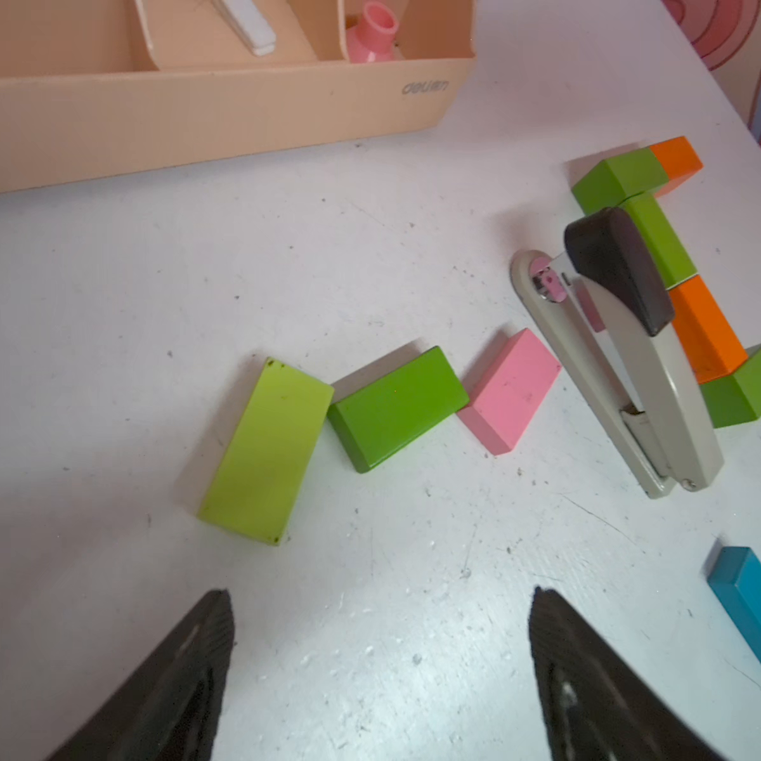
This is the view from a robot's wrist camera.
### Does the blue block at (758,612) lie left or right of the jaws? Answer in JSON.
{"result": "right"}

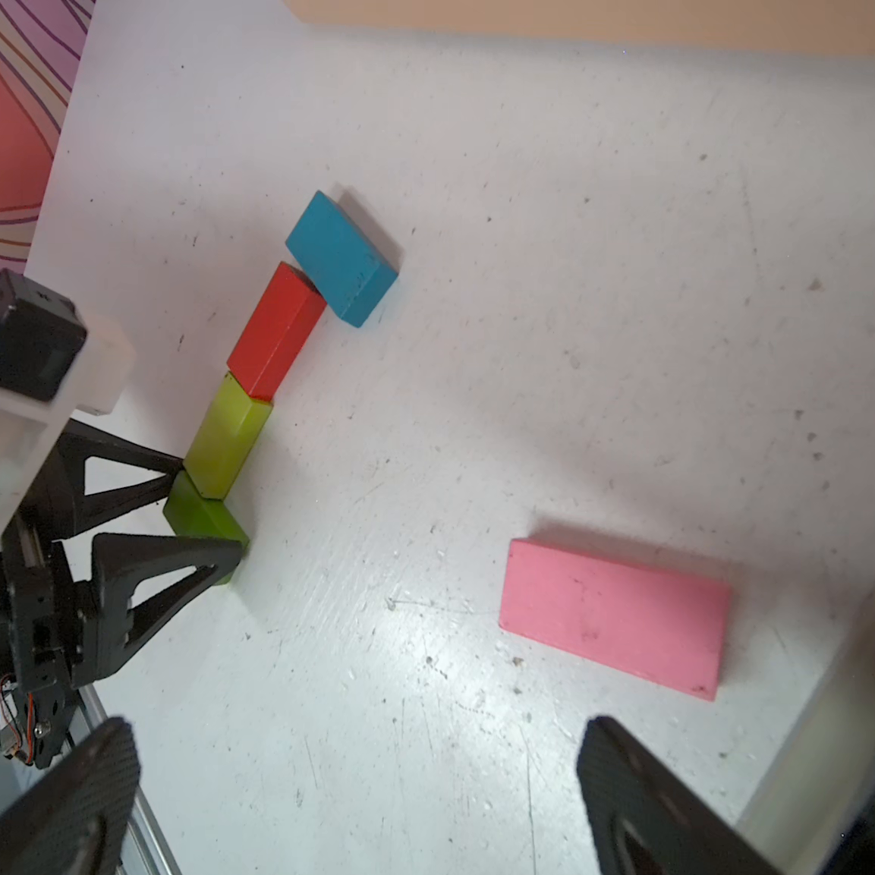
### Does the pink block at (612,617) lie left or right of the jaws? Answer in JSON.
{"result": "right"}

